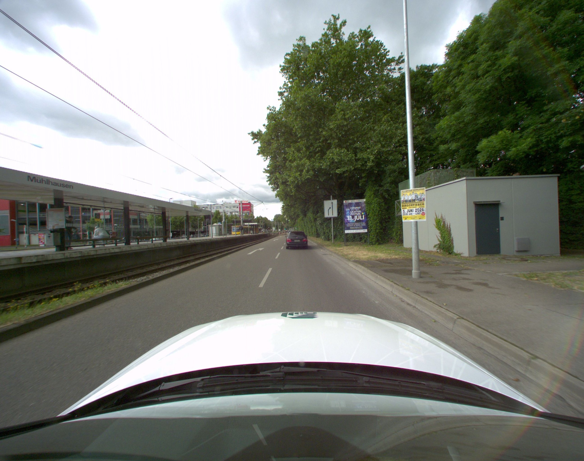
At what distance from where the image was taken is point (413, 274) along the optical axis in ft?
18.9

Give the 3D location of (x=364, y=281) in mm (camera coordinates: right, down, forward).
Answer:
(1986, 1485, 6301)

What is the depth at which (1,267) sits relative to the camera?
6.27 metres

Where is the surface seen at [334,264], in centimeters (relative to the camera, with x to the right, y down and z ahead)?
(165, 147, 925)

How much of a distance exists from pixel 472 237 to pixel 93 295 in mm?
13045

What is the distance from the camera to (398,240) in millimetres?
16653

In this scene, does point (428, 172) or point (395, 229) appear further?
point (395, 229)

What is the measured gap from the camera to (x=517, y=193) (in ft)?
31.3

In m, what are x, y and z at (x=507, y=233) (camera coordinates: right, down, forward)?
(9.24, 0.20, 9.53)

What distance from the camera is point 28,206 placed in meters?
52.7

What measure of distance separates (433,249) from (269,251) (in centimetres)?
1005

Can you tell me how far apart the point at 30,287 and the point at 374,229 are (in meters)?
18.3

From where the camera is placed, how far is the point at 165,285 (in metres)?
6.31

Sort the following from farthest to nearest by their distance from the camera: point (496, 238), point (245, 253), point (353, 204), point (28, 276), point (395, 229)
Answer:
point (353, 204), point (395, 229), point (245, 253), point (496, 238), point (28, 276)

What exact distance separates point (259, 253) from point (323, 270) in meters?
7.19

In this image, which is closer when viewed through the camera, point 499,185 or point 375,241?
point 499,185

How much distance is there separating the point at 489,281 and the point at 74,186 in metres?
14.1

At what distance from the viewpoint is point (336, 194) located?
882 inches

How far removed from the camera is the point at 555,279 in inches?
199

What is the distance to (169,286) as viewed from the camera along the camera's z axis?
6.18 meters

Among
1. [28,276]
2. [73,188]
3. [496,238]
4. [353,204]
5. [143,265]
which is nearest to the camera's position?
[28,276]

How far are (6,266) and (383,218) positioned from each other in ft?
62.2

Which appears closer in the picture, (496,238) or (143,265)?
(496,238)
